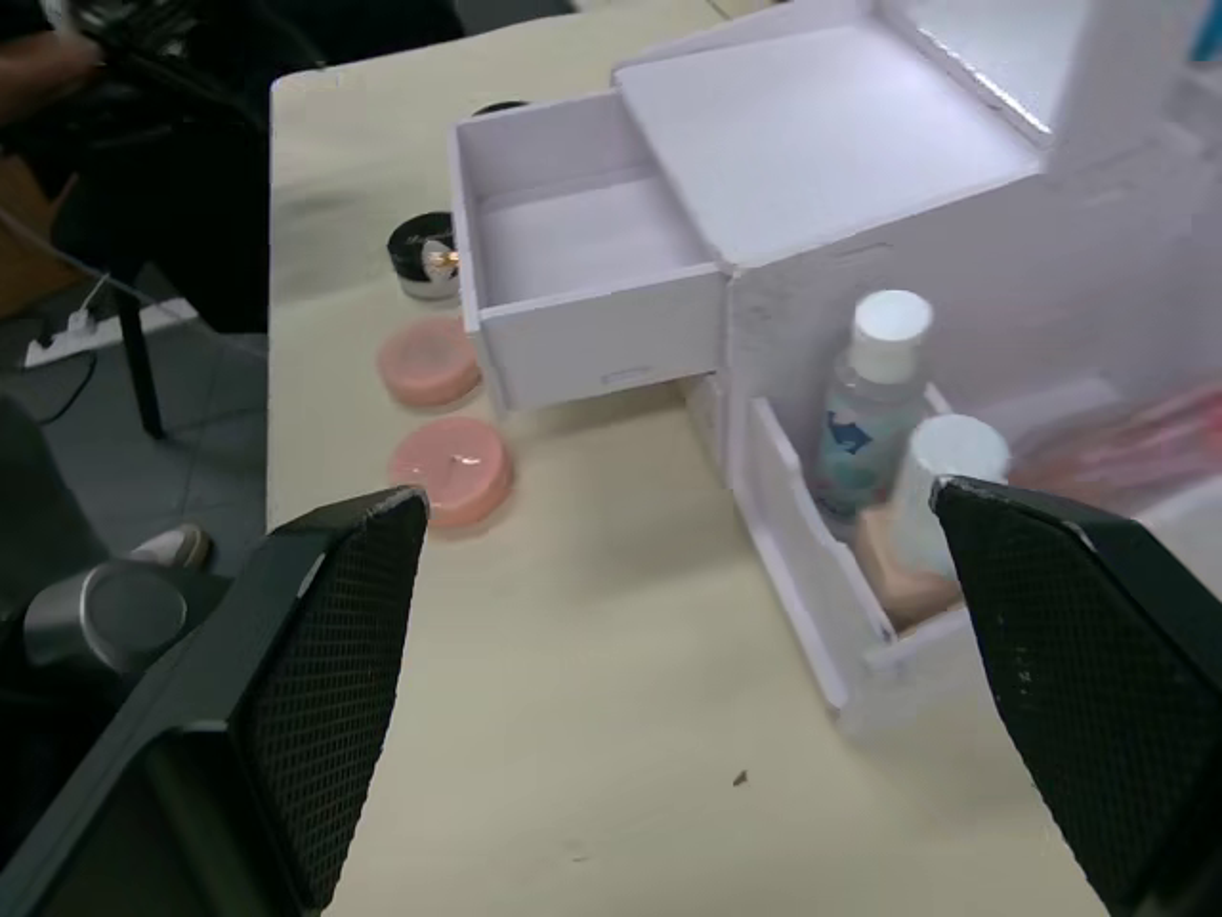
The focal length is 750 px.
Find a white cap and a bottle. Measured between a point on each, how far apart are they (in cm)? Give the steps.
White cap: at (892, 319), depth ≈ 21.9 cm
Bottle: at (875, 409), depth ≈ 23.4 cm
Gap in the image plane ≈ 2.5 cm
Depth gap = 23.4 − 21.9 = 1.5 cm
Distance = √(gap in the image plane² + depth gap²) = √(2.5² + 1.5²) = 2.9 cm
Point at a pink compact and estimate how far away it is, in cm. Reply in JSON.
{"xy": [455, 457], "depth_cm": 34.1}
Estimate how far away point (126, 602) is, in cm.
44.6
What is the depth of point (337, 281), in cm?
44.3
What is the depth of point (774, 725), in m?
0.264
